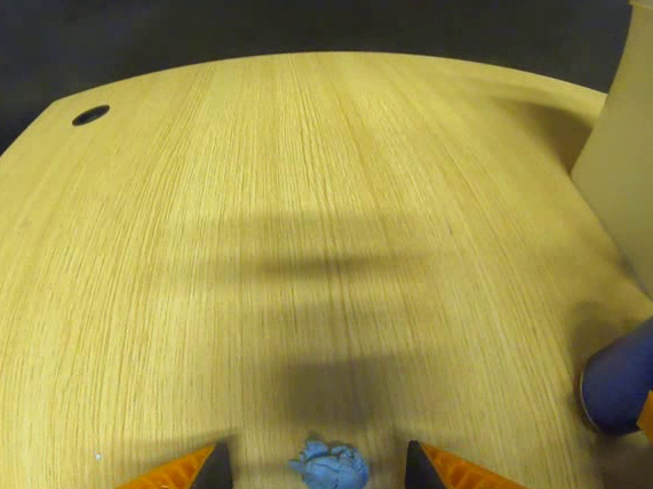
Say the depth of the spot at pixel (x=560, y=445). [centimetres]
13 cm

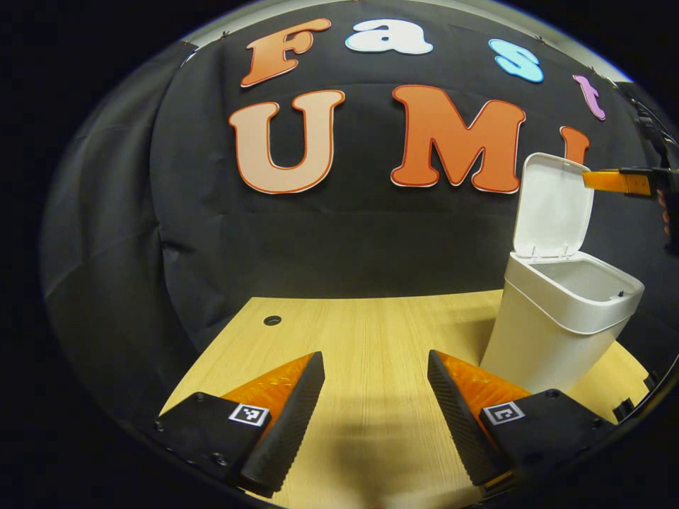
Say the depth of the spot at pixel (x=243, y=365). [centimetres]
45 cm

